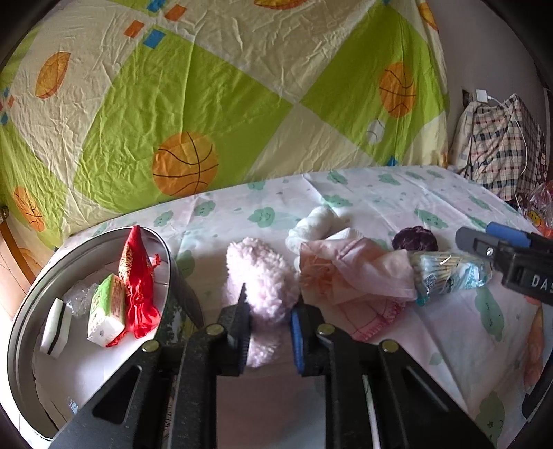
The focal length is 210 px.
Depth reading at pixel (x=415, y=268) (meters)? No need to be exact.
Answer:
Around 0.15 m
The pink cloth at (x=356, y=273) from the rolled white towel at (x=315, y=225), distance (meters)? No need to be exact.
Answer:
Around 0.11 m
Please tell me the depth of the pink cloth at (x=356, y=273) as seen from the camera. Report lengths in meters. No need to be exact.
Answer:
Around 0.14 m
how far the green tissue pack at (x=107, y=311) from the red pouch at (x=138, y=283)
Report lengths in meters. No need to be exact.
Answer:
Around 0.04 m
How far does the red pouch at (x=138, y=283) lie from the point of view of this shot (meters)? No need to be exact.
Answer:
Around 0.17 m
